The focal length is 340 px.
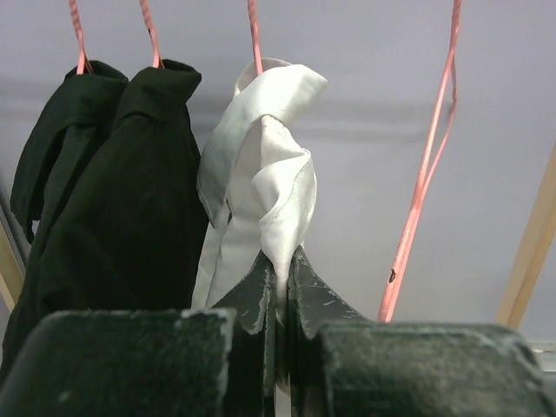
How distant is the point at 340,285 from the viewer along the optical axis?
562 mm

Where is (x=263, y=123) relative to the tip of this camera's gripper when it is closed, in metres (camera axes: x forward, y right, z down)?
(0.021, -0.010, -0.062)

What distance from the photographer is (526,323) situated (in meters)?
0.595

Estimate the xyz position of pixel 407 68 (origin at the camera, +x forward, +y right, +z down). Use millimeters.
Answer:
(433, 161, -181)

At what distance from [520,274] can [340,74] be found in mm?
309

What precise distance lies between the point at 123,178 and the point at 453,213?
484mm

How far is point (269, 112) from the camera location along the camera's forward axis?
173 millimetres

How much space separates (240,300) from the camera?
0.086 meters

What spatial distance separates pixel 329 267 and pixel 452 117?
0.917ft

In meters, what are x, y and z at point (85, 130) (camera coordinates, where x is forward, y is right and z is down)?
(0.209, -0.123, -0.049)

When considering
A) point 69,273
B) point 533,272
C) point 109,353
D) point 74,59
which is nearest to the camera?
point 109,353

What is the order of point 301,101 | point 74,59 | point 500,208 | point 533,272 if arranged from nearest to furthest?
point 301,101
point 533,272
point 74,59
point 500,208

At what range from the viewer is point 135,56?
0.434m

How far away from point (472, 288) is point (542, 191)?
306 mm

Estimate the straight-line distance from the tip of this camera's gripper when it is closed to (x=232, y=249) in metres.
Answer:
0.042

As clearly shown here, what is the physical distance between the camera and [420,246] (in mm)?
537

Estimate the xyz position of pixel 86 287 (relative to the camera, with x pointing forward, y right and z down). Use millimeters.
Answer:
(128, -74, 30)

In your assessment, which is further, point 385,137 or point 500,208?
point 500,208

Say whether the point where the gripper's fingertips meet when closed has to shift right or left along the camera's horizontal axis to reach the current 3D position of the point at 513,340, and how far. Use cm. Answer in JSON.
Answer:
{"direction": "right", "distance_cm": 2.2}

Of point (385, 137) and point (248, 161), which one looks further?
point (385, 137)

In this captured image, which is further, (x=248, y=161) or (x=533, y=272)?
(x=533, y=272)

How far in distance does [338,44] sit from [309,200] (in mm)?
356

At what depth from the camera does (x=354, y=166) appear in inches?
19.17

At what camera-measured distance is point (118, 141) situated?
17.6cm

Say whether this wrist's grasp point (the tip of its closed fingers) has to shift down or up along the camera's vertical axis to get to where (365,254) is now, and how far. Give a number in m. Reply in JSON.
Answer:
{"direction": "down", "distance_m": 0.054}

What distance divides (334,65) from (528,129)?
283 mm

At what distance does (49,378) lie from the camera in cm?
3.1
